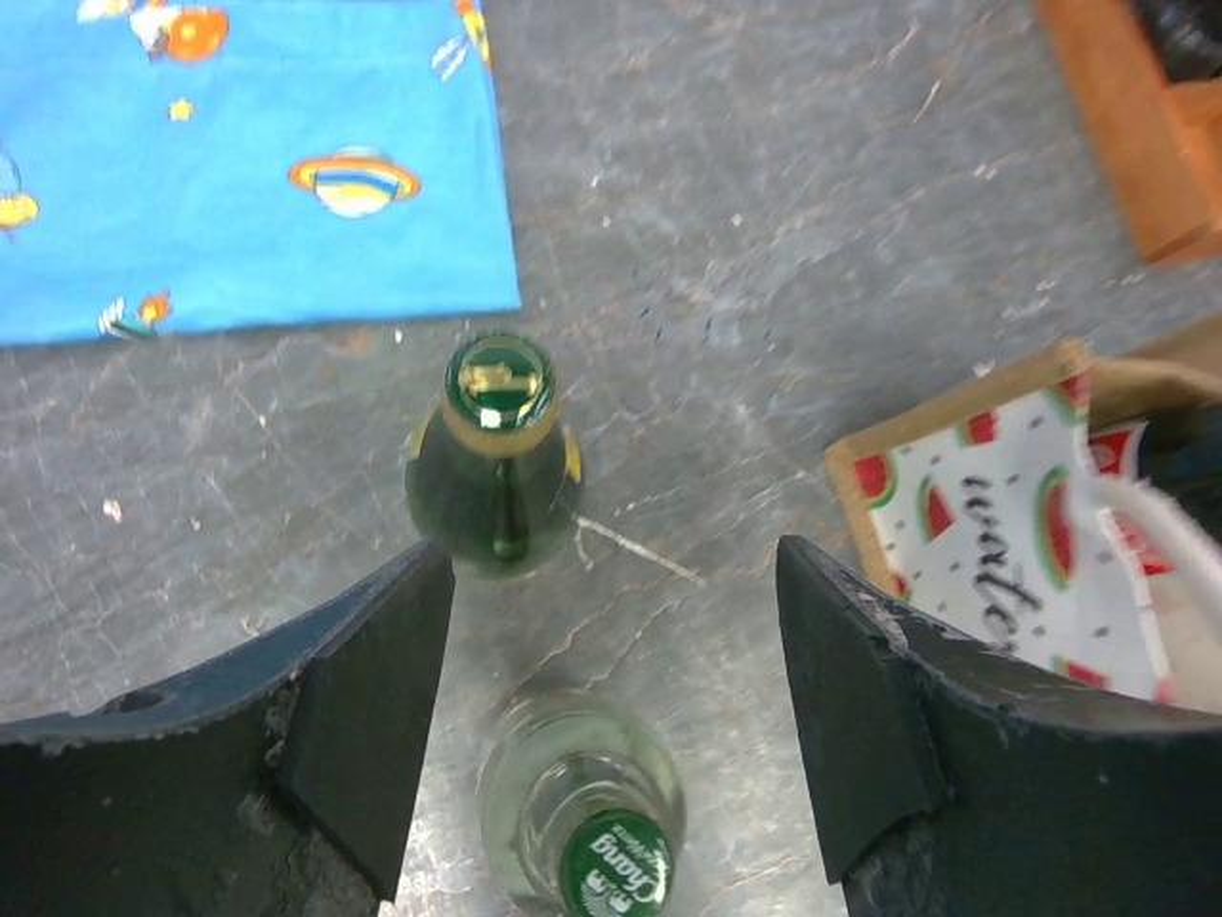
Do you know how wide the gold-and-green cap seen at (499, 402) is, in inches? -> About 1.0 inches
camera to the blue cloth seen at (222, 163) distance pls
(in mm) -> About 351 millimetres
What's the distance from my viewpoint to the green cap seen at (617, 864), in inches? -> About 6.5 inches
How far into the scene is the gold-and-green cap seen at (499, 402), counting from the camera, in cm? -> About 16.7 centimetres
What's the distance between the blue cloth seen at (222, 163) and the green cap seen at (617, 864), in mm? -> About 352 millimetres
